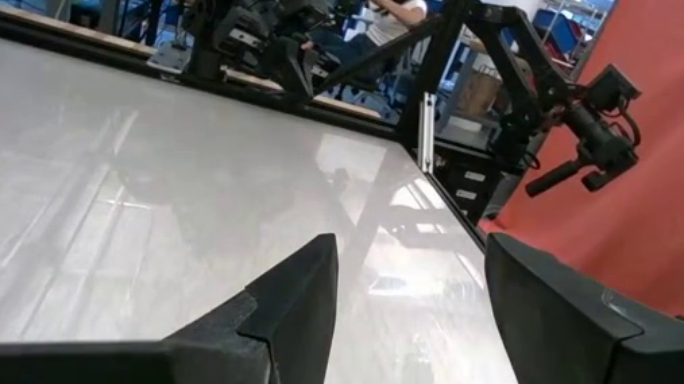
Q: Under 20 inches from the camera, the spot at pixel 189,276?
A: yes
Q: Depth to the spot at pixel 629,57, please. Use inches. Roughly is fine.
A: 98
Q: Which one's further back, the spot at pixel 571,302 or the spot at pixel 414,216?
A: spot at pixel 414,216
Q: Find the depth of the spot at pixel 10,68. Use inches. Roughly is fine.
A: 22
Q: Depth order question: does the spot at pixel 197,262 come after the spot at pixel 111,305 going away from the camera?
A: yes
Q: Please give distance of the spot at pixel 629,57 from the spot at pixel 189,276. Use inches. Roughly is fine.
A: 117
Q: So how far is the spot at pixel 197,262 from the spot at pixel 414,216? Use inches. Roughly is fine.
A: 12
